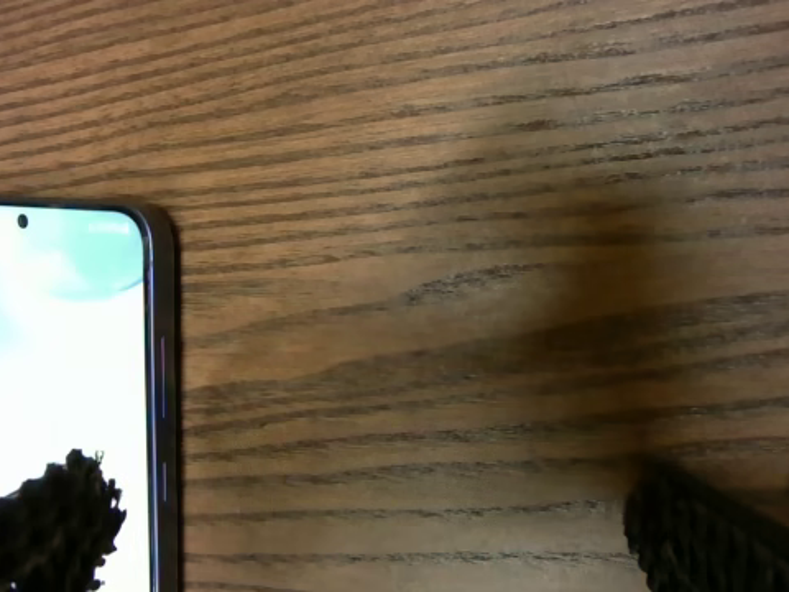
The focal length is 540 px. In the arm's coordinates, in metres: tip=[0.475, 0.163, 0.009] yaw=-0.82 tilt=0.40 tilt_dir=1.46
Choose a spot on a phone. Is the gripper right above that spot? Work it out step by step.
Phone: at (50, 272)
Spot straight below the gripper: (408, 451)
Gap right in the picture ≈ -0.085 m
Gap up in the picture ≈ 0.036 m
Picture right, in the arm's axes = (cos(yaw), sin(yaw)) = (cos(-0.82), sin(-0.82)) = (0.682, -0.731)
Picture up, in the arm's axes = (-sin(yaw), cos(yaw)) = (0.731, 0.682)
Move = gap right * picture right + gap up * picture up = -0.085 * (0.682, -0.731) + 0.036 * (0.731, 0.682) = (-0.032, 0.087) m
New position = tip + move = (0.475, 0.163) + (-0.032, 0.087) = (0.443, 0.250) m
Distance to move = sqrt((-0.032)^2 + 0.087^2) = 0.093 m
Lined up (within 0.02 m)? 0.093 >= 0.02, so no
